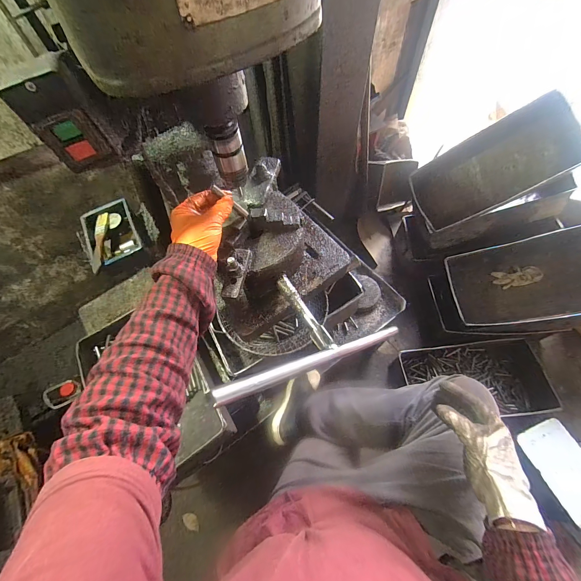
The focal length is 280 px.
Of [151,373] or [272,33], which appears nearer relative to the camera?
[272,33]

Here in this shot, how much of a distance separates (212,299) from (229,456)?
3.622 feet

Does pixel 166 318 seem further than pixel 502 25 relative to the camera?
No

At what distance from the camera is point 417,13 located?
5.077ft

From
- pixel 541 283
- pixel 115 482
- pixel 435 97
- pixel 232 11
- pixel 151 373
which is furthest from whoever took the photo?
pixel 435 97

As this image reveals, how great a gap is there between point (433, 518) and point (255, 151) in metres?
1.375

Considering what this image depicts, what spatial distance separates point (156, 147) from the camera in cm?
48.9

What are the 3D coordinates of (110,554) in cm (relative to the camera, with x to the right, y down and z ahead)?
(-11.5, 16.9, 18.1)

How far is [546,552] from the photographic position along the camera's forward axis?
1.128 feet

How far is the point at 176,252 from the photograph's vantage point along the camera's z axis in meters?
0.382

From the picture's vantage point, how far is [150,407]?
29.6cm

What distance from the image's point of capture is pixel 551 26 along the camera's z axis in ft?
4.132

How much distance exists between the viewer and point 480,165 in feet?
4.686

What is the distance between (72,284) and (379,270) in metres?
1.722

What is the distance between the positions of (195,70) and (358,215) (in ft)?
4.848

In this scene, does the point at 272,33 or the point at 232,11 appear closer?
the point at 232,11

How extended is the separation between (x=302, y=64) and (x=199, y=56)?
1.062m

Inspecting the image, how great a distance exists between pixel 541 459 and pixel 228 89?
1.559m

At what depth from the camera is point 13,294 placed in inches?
52.88

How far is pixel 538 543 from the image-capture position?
0.349m

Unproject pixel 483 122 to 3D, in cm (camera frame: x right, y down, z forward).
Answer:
(126.4, -110.2, 185.3)

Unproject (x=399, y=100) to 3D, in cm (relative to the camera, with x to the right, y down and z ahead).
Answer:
(74.9, -129.8, 193.3)

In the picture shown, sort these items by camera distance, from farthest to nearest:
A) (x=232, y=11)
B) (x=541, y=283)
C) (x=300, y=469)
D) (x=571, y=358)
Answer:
(x=571, y=358) > (x=541, y=283) > (x=300, y=469) > (x=232, y=11)
